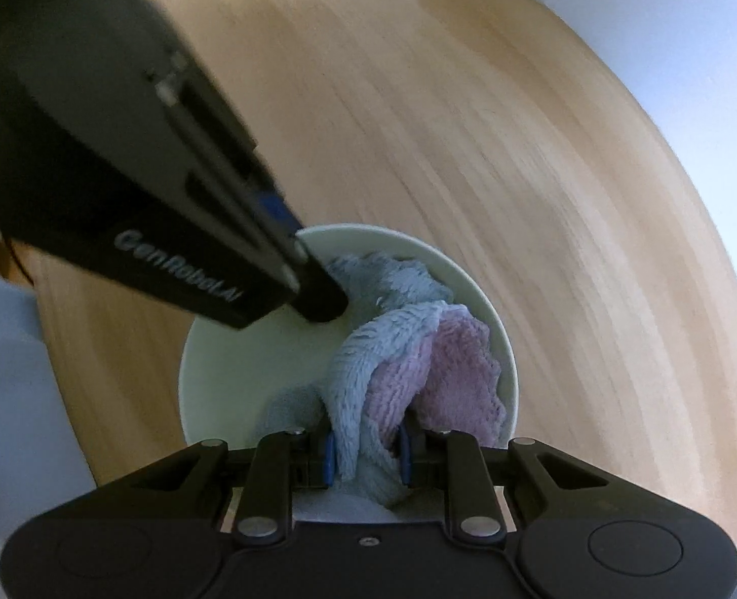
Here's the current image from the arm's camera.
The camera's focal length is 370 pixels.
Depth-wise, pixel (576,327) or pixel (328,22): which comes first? Pixel (576,327), I think.
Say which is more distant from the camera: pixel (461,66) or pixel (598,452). pixel (461,66)
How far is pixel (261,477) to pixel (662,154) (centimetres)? It comes to 38.4 cm.
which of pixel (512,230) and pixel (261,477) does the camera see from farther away Farther: pixel (512,230)
